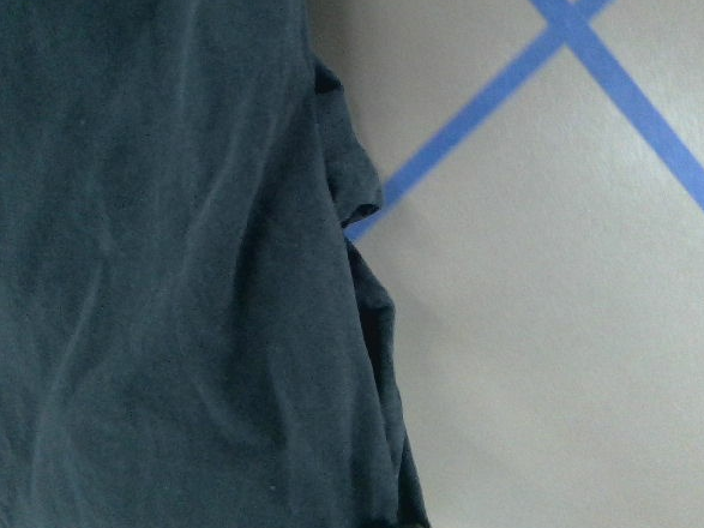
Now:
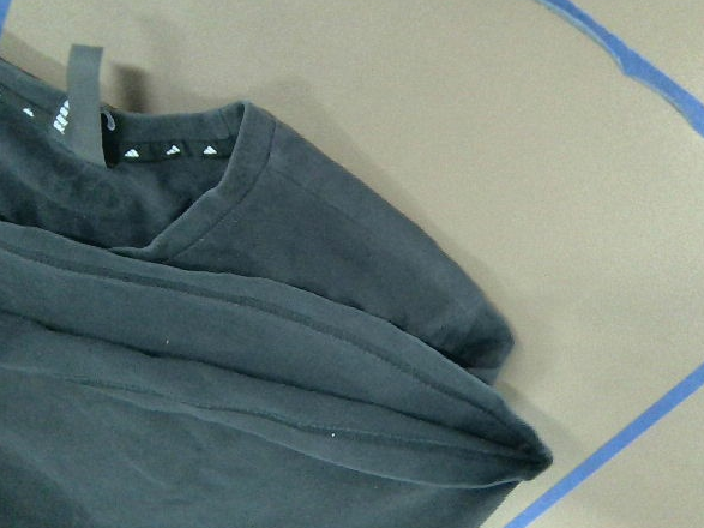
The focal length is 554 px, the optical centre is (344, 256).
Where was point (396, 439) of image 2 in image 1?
out of view
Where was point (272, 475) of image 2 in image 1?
out of view
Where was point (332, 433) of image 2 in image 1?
out of view
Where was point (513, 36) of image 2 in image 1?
out of view
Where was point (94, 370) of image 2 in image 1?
out of view
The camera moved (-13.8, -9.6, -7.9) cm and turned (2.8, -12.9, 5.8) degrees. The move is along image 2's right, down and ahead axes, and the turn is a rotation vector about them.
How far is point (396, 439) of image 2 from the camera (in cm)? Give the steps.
Same point in image 1: out of view, so can't triangulate
Estimated depth ≈ 28.3 cm
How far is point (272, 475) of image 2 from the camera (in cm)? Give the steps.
Same point in image 1: out of view, so can't triangulate
Estimated depth ≈ 30.3 cm
